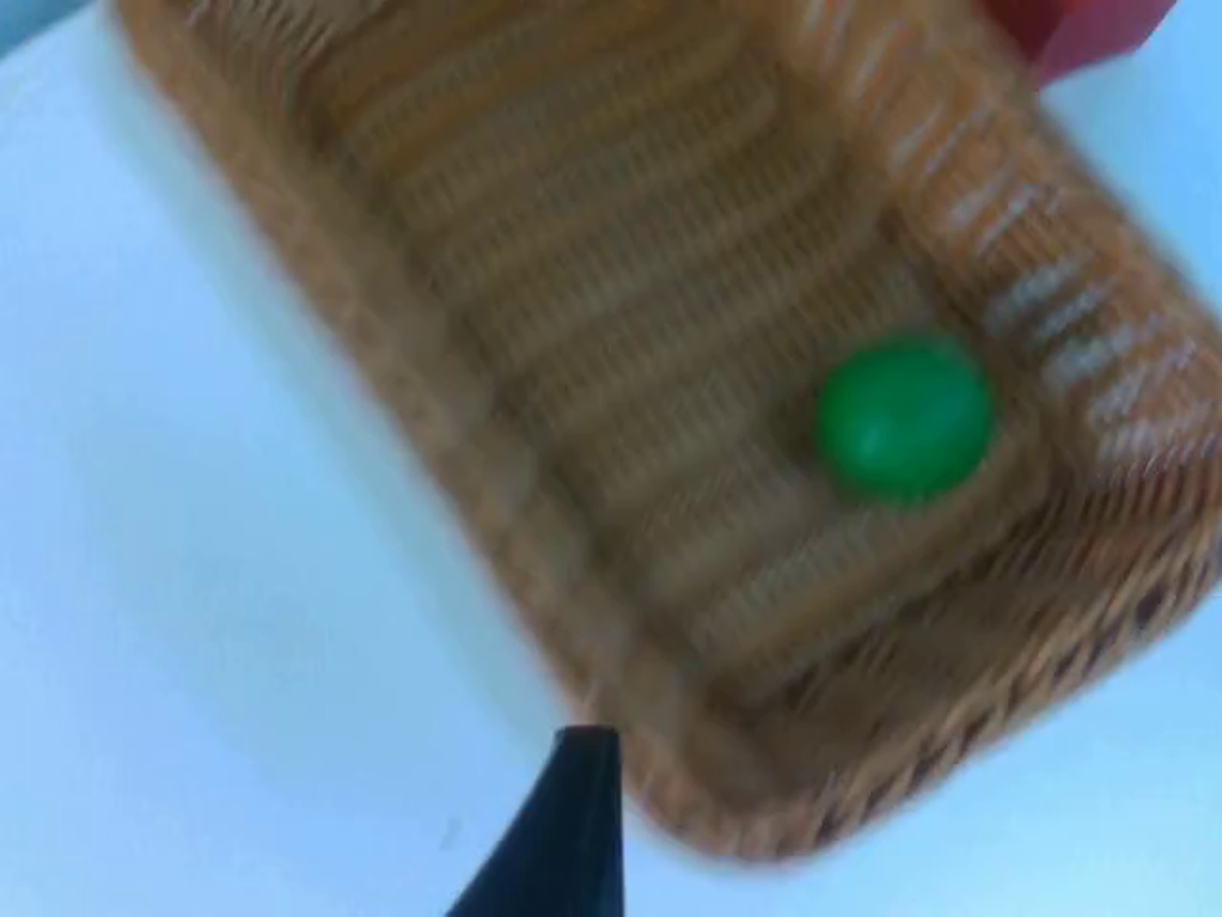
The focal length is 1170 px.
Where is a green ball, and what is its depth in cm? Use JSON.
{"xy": [907, 419], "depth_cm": 32.7}
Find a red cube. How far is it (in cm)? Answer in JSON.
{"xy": [1079, 29], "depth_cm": 34.3}
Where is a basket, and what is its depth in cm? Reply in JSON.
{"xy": [480, 497], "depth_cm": 27.4}
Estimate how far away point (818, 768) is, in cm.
27.1
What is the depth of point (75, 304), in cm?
35.3
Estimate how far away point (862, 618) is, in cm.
32.7
